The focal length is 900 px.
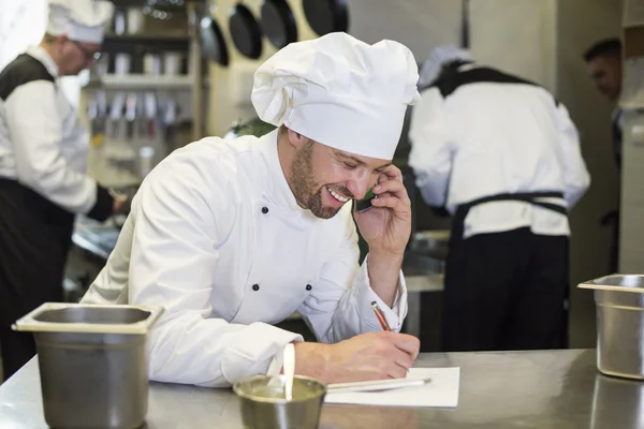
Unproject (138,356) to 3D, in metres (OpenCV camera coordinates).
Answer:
(-0.26, 0.20, 1.25)

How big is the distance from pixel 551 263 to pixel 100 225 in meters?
2.29

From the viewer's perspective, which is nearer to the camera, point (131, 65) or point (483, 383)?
point (483, 383)

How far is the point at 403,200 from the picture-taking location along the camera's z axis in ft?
5.99

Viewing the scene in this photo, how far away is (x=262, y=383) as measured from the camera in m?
1.28

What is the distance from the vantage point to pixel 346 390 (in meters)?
1.45

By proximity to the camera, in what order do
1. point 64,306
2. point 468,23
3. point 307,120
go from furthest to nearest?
point 468,23, point 307,120, point 64,306

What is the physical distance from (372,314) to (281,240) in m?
0.24

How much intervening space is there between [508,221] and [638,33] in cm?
89

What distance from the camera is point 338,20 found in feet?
12.8

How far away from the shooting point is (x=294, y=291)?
1.88 metres

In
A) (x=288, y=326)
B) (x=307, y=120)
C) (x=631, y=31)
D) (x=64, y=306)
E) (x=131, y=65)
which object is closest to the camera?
(x=64, y=306)

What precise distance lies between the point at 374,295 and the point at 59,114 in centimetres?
208

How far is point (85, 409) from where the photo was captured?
4.03 feet

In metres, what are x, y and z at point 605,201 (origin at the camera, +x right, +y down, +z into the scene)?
(1.42, -0.07, 4.49)

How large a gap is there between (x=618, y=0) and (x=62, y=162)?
9.09 feet

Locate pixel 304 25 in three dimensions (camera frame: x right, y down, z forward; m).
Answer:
(-0.09, -1.01, 4.78)

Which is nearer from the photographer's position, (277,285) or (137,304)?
(137,304)

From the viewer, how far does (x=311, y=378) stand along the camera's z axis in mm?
1398

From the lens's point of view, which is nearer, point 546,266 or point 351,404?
point 351,404

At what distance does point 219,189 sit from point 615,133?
2723 millimetres

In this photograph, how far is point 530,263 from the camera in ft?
11.7

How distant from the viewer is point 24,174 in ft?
11.0
